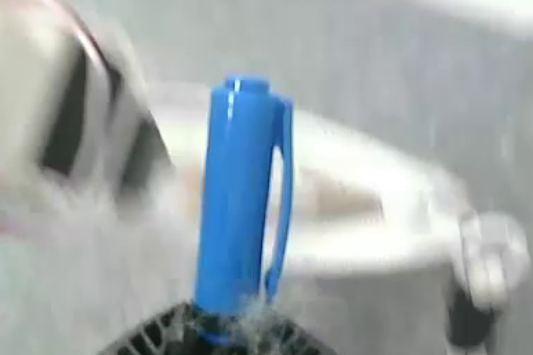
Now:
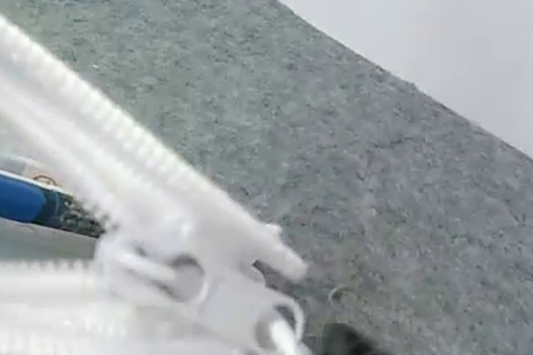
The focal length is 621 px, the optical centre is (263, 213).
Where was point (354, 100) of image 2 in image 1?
[482, 54]
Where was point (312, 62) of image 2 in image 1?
[440, 30]
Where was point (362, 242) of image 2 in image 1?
[507, 169]
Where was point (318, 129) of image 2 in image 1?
[455, 86]
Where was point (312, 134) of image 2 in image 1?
[451, 92]
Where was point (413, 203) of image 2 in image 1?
out of view
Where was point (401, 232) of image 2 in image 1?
out of view
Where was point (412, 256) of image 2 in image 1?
out of view
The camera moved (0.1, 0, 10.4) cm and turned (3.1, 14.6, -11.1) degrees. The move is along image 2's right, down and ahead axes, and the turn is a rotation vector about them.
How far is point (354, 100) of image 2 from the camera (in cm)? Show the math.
Same point in image 1: (482, 54)
Lens distortion: small
Corrected for the turn = (482, 54) rotated by (-3.1, -14.6, 11.1) degrees = (336, 125)
Disparity in y = 125 - 100 = 25 px
Pixels from centre = 125 - 213 = -88 px
Depth = (focal length * move down - pixels from centre * move ahead) / disparity = (621 * 0 - (-88) * 10.4) / 25 = (0 - (-915.2)) / 25 = 915.2 / 25 = 36.6 cm
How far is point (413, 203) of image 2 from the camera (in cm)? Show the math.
Same point in image 1: out of view, so can't triangulate
Estimated depth: about 31.9 cm
